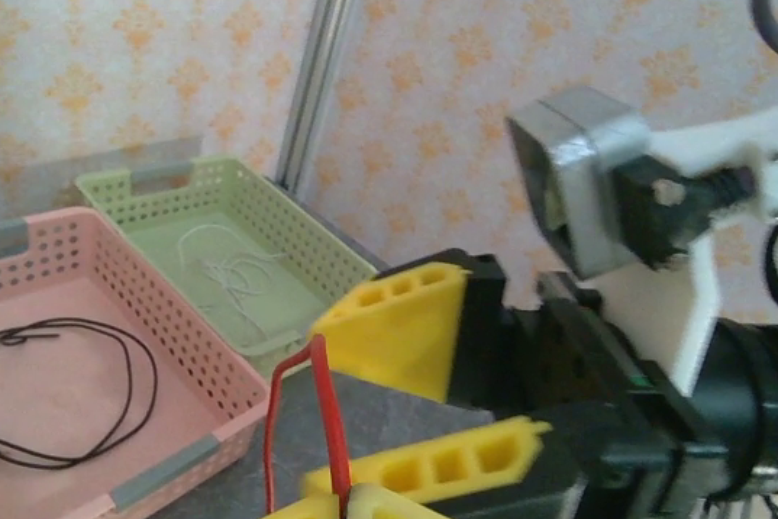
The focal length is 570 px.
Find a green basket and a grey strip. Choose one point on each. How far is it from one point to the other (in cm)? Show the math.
Green basket: at (247, 218), depth: about 72.7 cm
Grey strip: at (138, 487), depth: about 35.9 cm
Offset in the image plane: about 22.8 cm
Depth offset = 72.7 - 35.9 = 36.8 cm
Total distance = sqrt(offset in the image plane^2 + depth offset^2) = sqrt(22.8^2 + 36.8^2) = 43.3 cm
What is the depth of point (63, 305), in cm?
55.9
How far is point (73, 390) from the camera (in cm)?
49.0
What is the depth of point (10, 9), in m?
0.481
